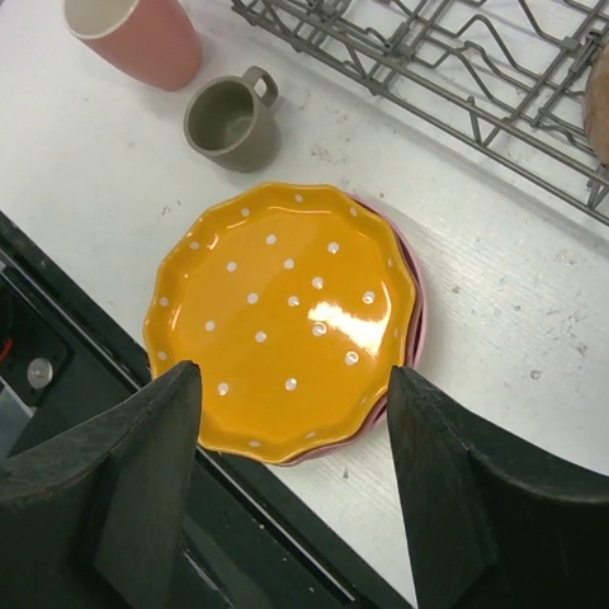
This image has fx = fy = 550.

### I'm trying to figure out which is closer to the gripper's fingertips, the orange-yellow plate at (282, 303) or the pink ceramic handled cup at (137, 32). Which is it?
the orange-yellow plate

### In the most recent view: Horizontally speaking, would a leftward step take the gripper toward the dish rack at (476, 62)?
no

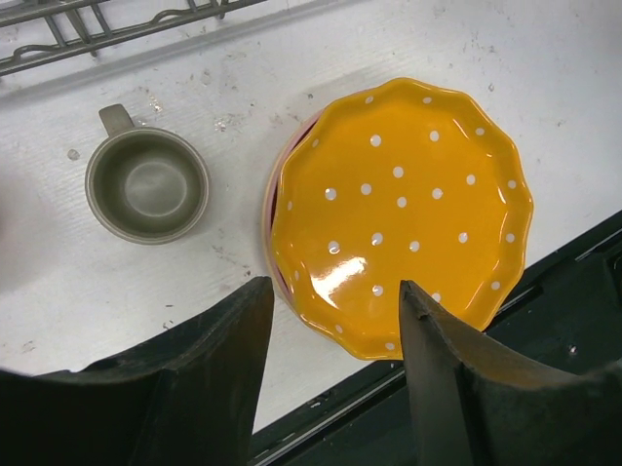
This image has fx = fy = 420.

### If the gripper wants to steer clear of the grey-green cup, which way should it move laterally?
right

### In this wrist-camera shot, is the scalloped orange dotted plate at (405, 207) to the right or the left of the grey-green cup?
right

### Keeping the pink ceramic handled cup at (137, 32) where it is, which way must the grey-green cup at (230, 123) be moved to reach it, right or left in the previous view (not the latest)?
left

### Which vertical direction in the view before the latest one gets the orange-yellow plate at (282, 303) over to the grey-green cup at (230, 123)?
up

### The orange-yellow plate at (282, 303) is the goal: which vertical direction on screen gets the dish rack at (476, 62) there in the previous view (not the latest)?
down

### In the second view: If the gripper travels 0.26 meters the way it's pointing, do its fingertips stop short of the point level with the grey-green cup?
no

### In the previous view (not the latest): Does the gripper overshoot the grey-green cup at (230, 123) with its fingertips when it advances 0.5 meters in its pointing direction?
yes

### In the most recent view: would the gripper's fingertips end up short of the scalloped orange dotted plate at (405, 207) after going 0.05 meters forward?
yes

